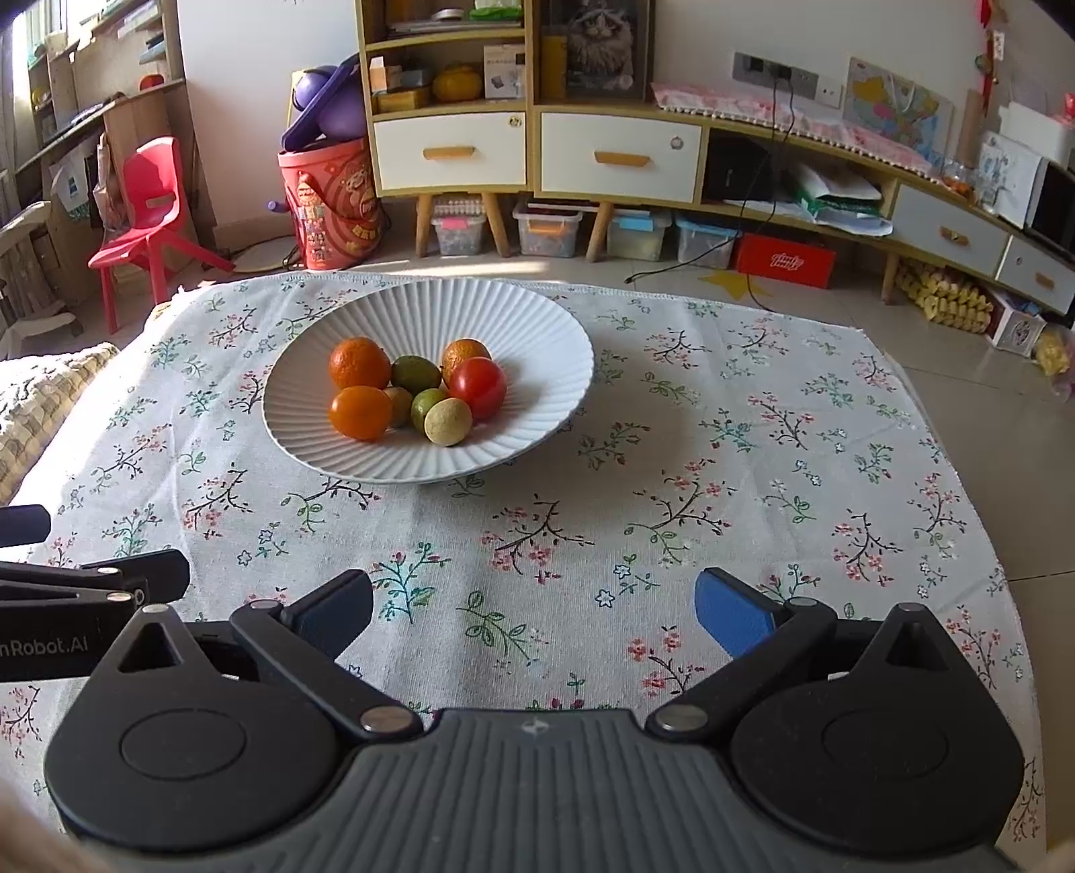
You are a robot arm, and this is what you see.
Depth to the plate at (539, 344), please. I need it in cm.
32.6 cm.

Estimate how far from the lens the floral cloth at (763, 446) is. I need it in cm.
30.4 cm.

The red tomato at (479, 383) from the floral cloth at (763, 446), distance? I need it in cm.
18.6 cm.

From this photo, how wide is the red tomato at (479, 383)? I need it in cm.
3.4 cm.

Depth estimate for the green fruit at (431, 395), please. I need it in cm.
28.6 cm.

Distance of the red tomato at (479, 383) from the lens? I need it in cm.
27.4 cm.

